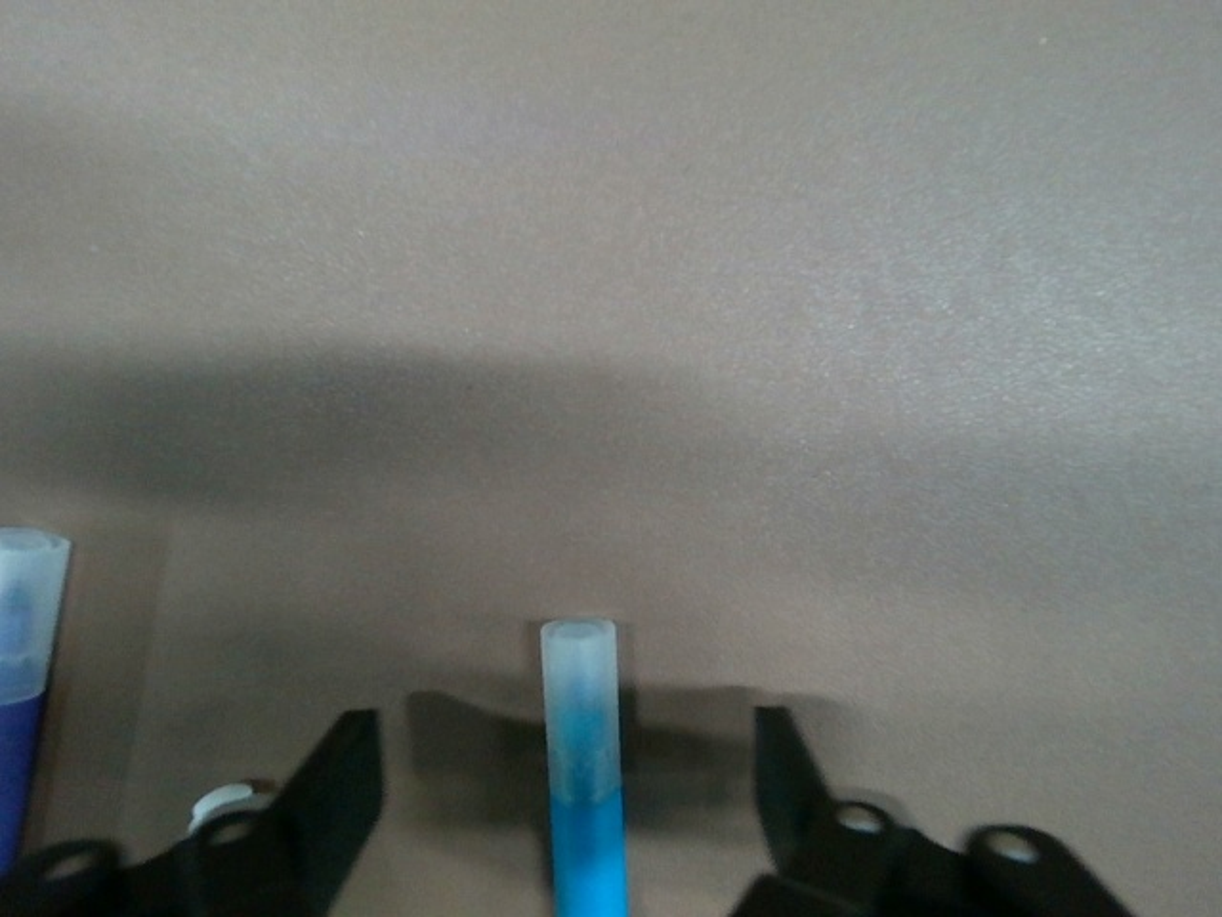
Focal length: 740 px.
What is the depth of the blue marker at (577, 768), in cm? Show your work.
Physical span ~ 1.4 cm
Edge pixels: (548, 770), (620, 767)
Apparent span = sqrt((620 - 548)**2 + (770 - 767)**2) = 72 px
Depth = focal length * physical span / apparent span = 740 * 1.4 / 72 = 14.4 cm
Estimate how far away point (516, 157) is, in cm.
14.3
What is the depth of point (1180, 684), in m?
0.15
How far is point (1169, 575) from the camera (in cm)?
14.5
